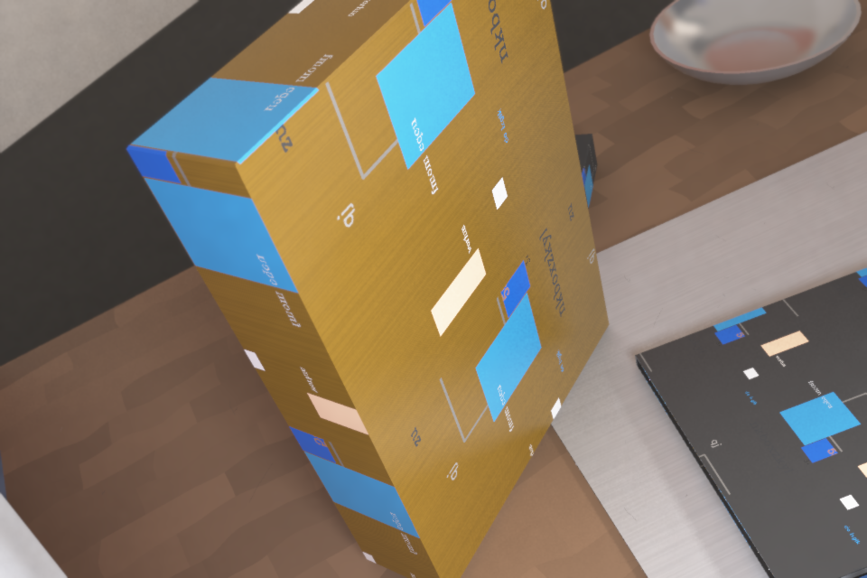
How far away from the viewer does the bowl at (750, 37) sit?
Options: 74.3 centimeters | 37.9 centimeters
74.3 centimeters
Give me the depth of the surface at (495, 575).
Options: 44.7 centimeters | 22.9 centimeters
44.7 centimeters
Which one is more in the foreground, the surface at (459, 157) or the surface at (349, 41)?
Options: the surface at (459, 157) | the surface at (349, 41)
the surface at (349, 41)
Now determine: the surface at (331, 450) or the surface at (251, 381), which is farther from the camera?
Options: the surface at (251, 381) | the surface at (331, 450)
the surface at (251, 381)
